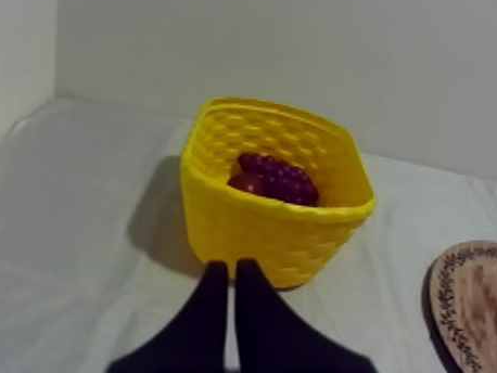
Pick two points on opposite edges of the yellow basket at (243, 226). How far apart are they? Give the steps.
True span ≈ 16.8 cm
Opposite edges: (181, 163), (361, 222)
Span in pixels = sqrt((361 - 181)^2 + (222 - 163)^2) = 189 px
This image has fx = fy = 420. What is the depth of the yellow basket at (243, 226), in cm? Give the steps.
Depth = focal length * true span / span in pixels = 420 * 16.8 / 189 = 37.3 cm
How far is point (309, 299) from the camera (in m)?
0.407
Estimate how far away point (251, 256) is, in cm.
37.8
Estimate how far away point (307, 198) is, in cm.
50.3
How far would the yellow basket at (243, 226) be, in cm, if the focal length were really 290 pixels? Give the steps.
Depth = focal length * true span / span in pixels = 290 * 16.8 / 189 = 25.8 cm
